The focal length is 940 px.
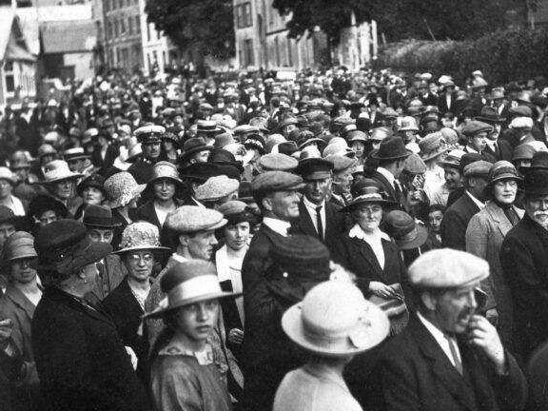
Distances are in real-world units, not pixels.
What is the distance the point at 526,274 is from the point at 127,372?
2.86m

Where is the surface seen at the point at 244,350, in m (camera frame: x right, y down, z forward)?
(-0.16, 0.79, 5.08)

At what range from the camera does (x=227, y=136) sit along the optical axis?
11.3 metres

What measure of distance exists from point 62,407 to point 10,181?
6.66m

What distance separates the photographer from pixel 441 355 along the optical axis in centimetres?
407

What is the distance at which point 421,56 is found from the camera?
3424cm

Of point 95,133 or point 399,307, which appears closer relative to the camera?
point 399,307

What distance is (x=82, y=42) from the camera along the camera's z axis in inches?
2429

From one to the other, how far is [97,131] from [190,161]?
23.4 ft

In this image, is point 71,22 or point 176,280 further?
point 71,22

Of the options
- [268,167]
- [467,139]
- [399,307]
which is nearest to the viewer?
[399,307]

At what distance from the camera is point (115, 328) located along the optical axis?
4.80 meters

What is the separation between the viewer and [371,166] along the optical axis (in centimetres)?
967

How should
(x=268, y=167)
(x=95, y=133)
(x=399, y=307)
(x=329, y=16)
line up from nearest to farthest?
(x=399, y=307), (x=268, y=167), (x=95, y=133), (x=329, y=16)

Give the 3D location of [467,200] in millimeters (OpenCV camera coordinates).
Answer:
(1610, -44, 7735)

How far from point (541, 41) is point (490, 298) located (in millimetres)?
20518

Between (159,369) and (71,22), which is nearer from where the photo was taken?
(159,369)

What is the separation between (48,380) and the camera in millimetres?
4527

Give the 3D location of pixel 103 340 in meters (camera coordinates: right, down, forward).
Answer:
(-0.84, 0.66, 4.62)

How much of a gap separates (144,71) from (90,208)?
6184 centimetres

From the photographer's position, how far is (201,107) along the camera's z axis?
19092 millimetres

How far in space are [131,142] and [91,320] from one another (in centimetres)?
980

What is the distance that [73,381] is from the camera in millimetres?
4468
